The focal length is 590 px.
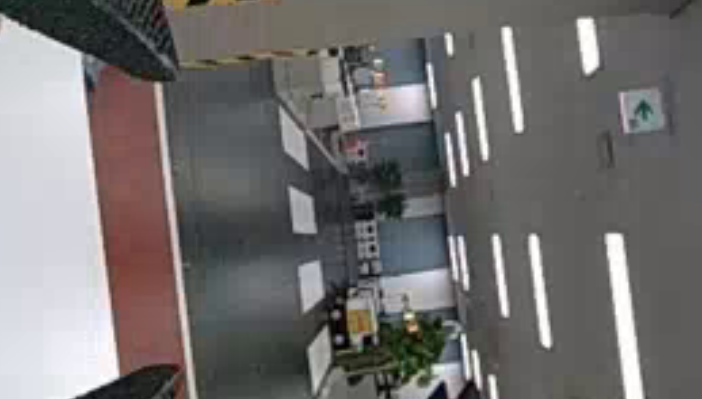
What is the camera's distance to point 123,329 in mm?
2548

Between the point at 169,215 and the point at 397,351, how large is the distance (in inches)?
250.79

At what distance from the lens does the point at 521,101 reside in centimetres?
634.4

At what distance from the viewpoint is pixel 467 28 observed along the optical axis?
9.497 feet

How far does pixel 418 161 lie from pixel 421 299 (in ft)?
8.48

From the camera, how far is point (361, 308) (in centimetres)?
895.7

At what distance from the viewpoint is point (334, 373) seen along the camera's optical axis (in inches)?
320.47

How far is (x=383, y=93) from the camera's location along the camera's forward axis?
10.79 m

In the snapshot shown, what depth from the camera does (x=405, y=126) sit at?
10905 mm

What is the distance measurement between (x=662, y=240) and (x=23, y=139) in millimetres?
3490

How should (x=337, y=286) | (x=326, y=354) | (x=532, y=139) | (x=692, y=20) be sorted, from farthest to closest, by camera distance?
(x=337, y=286)
(x=326, y=354)
(x=532, y=139)
(x=692, y=20)

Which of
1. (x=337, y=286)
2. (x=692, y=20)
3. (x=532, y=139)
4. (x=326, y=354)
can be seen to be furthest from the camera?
(x=337, y=286)

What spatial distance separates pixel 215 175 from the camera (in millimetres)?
4148

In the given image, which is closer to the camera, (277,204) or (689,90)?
(689,90)

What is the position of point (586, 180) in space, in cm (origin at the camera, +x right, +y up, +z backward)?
(188.3, 15.2, -453.9)

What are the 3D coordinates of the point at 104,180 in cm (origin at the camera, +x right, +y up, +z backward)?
(-102.0, 7.6, -256.6)

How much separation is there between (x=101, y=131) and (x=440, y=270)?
8.95 metres

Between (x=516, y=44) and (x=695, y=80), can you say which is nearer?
(x=695, y=80)

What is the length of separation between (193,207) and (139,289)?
0.95 meters

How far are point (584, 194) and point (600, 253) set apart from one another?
0.52 metres

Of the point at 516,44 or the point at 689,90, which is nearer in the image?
the point at 689,90

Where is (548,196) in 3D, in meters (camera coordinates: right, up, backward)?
(1.965, 0.027, -5.678)

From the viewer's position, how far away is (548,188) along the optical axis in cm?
564.5
